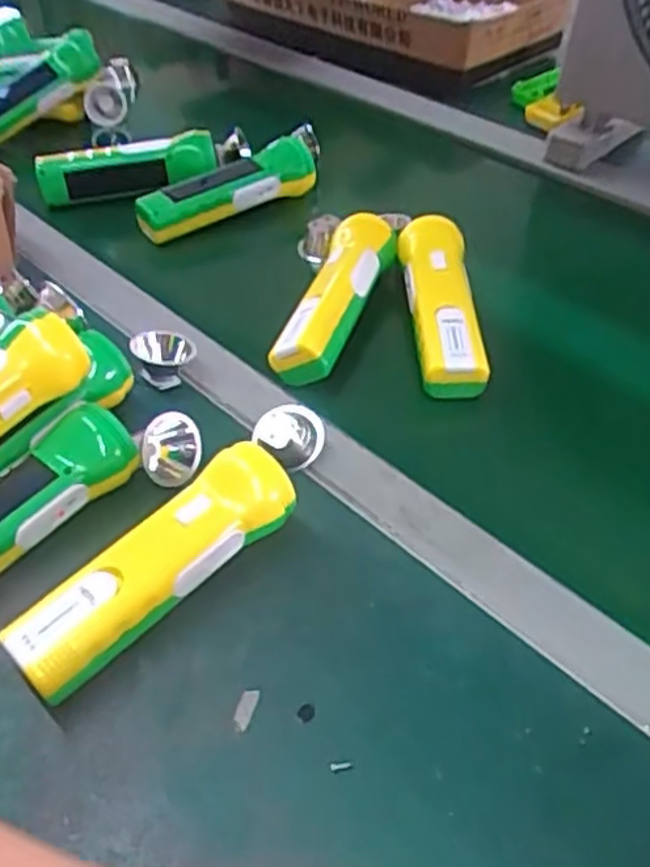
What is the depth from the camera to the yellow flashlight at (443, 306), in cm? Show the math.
Edge pixels: (424, 215), (461, 399)
True size parallel to the image plane ≈ 13.6 cm
Size in pixels = √((461 − 424)² + (399 − 215)²) = 188 px
Focal length ≈ 790 px
Depth = focal length × true size ÷ size in pixels = 790 × 13.6 ÷ 188 = 57.1 cm
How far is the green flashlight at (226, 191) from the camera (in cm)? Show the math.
Edge pixels: (139, 229), (319, 151)
True size parallel to the image plane ≈ 17.8 cm
Size in pixels = √((319 − 139)² + (229 − 151)²) = 196 px
Depth = focal length × true size ÷ size in pixels = 790 × 17.8 ÷ 196 = 71.7 cm
